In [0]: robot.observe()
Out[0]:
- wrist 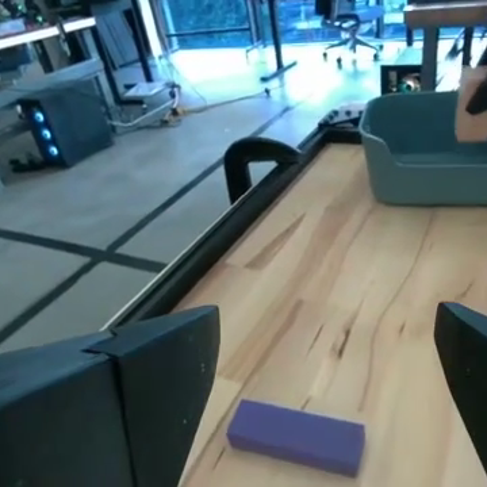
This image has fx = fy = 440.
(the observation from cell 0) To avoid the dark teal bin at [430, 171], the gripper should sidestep left.
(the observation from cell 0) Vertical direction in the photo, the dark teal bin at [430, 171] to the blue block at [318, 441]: down.
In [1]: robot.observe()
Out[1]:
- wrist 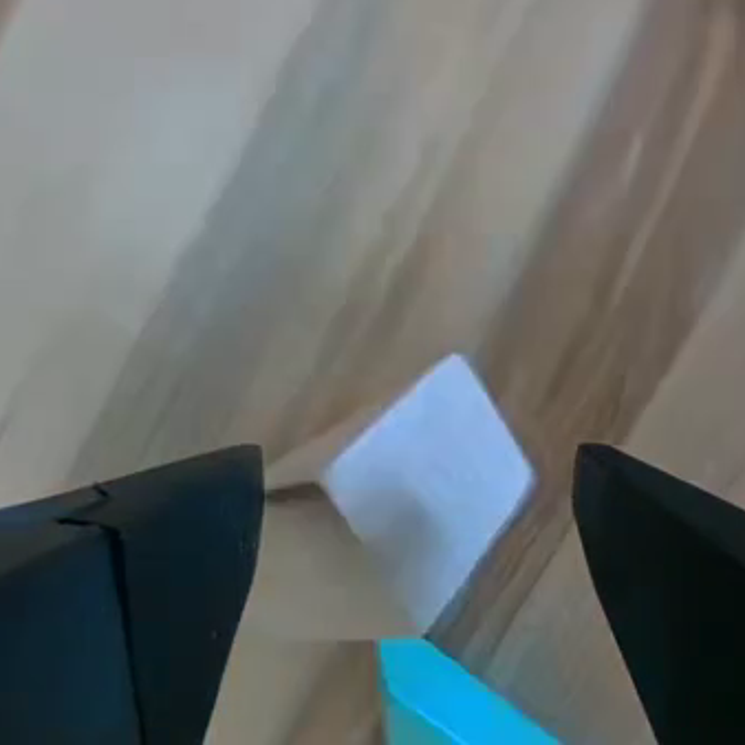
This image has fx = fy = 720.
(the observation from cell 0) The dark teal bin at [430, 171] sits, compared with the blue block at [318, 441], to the right in the photo.
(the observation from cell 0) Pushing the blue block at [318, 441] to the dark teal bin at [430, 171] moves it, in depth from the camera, farther
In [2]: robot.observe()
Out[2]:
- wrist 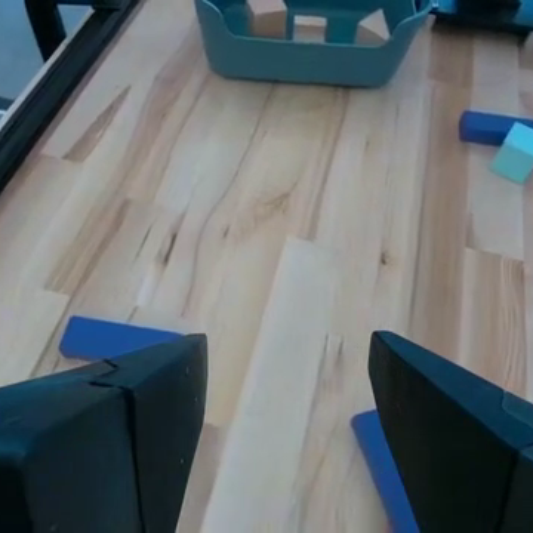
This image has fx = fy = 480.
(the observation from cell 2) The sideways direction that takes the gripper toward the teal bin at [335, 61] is right.
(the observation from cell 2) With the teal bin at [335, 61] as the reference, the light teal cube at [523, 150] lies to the right in the picture.
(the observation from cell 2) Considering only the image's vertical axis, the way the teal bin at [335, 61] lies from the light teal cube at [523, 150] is up.
